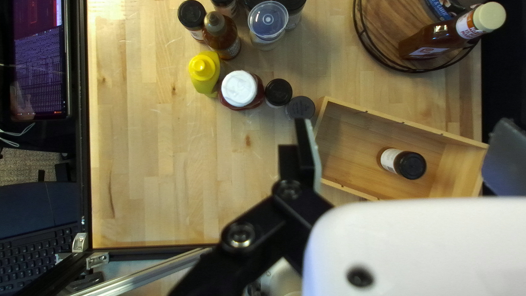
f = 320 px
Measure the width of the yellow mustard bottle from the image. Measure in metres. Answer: 0.045 metres
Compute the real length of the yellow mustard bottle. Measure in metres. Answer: 0.069 metres
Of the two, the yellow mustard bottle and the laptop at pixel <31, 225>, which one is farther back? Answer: the laptop
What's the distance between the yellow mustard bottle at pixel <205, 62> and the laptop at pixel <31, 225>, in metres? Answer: 0.699 metres
